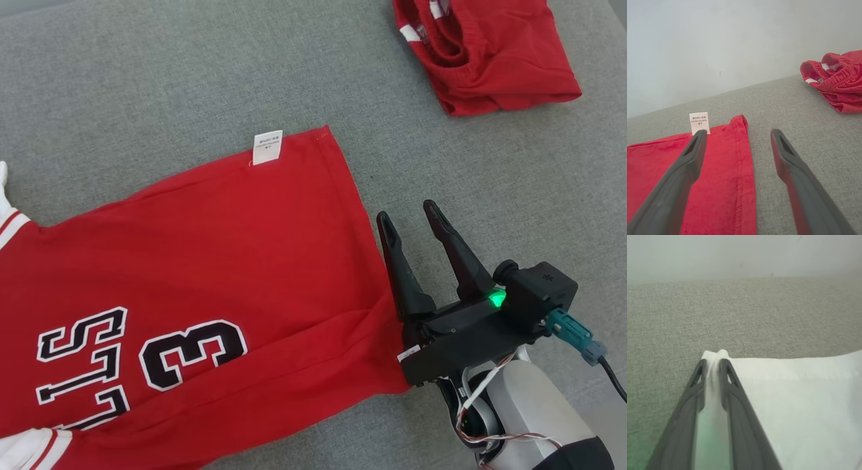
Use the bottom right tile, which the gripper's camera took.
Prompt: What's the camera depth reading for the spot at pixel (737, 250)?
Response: 26.7cm.

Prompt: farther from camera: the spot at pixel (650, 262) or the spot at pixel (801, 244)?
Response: The spot at pixel (801, 244).

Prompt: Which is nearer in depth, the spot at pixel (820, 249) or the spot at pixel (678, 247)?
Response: The spot at pixel (678, 247).

